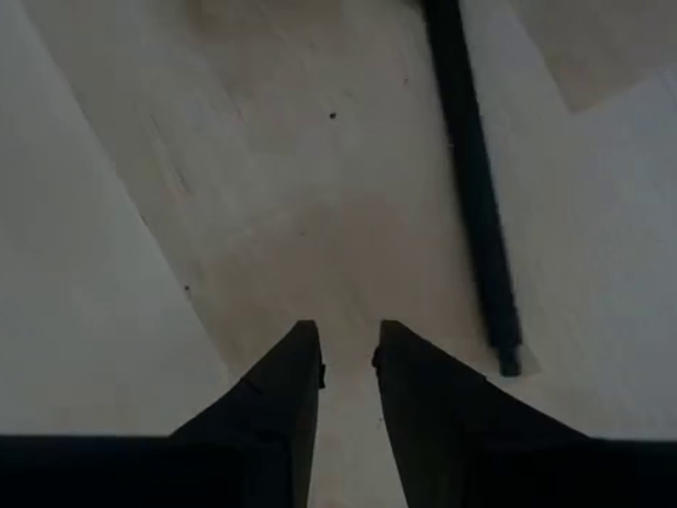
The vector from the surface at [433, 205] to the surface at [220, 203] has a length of 62 mm.
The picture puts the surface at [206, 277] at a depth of 135 mm.
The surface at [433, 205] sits 136 mm from the camera.
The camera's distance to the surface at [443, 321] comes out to 138 mm.
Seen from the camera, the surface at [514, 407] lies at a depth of 68 mm.
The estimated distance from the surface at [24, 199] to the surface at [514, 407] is 142 mm.
